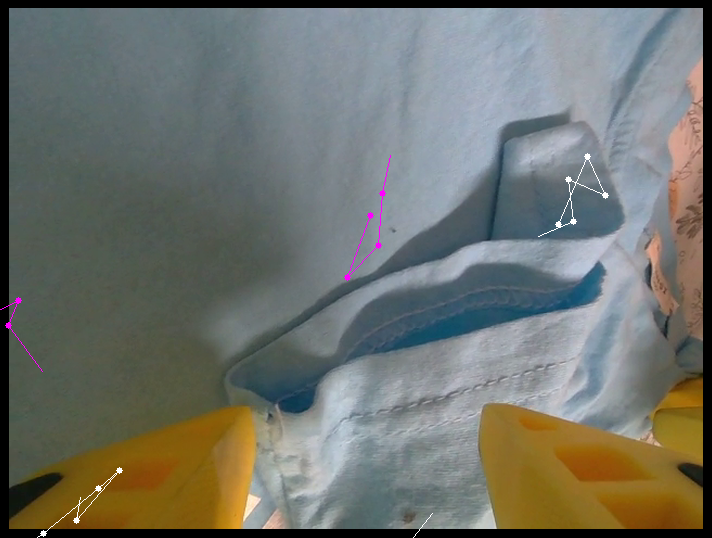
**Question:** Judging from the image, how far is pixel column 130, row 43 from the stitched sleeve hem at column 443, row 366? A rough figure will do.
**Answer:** 10 centimeters

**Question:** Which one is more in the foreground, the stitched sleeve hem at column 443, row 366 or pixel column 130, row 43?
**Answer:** pixel column 130, row 43

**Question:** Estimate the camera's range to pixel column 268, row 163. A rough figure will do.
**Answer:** 9 centimeters

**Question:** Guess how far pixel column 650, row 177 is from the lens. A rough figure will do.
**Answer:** 17 centimeters

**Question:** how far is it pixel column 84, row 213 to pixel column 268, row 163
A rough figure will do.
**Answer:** 4 centimeters

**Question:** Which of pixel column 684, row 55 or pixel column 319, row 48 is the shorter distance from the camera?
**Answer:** pixel column 319, row 48

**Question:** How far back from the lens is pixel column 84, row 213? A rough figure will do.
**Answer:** 8 centimeters

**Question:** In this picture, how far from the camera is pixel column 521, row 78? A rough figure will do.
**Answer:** 13 centimeters

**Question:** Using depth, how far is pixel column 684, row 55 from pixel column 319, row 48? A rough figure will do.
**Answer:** 16 centimeters

